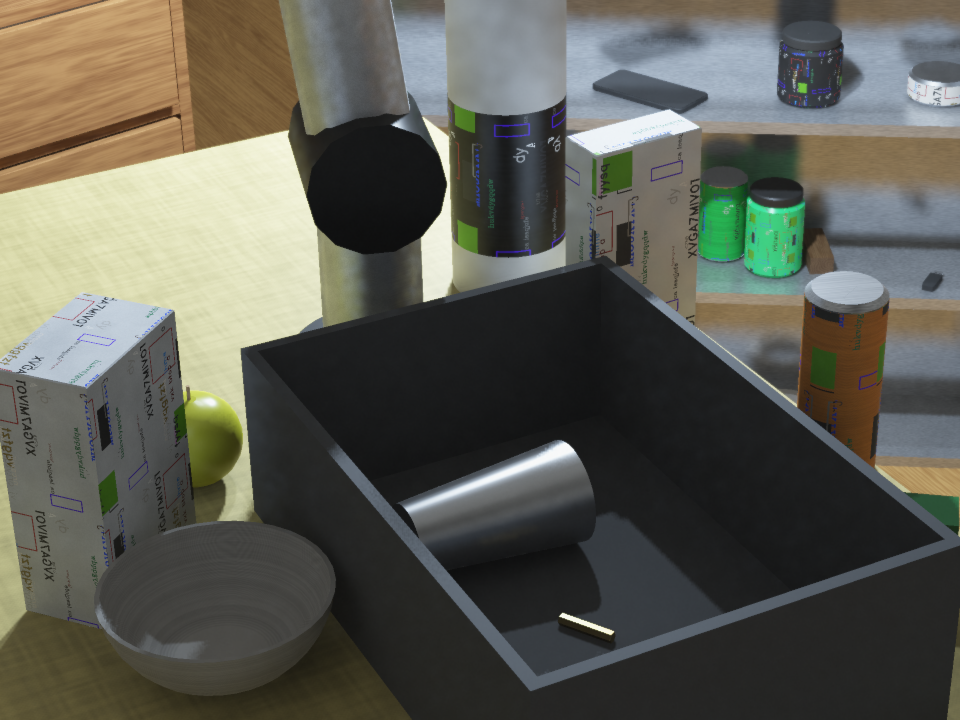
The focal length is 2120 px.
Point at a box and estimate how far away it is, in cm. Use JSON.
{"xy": [92, 446], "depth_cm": 119.1}
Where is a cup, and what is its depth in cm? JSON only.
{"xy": [506, 509], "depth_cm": 126.9}
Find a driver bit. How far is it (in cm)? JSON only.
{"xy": [586, 628], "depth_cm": 123.8}
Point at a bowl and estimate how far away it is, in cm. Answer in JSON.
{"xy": [216, 605], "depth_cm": 126.3}
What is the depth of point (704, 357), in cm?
130.3
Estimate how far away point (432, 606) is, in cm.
110.7
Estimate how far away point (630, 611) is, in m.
1.26
